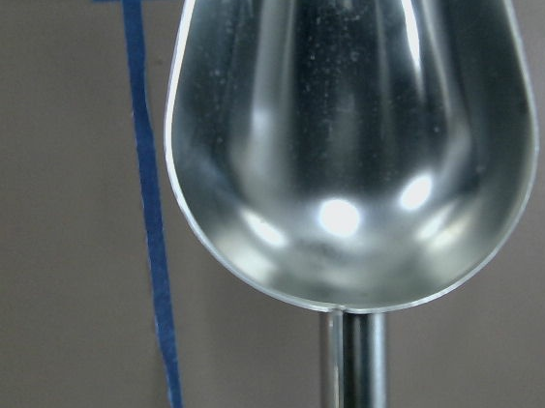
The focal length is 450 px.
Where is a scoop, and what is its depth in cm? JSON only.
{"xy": [351, 131], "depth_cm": 15.9}
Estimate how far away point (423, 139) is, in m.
0.159
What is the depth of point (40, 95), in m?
0.233
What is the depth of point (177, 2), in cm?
23.4
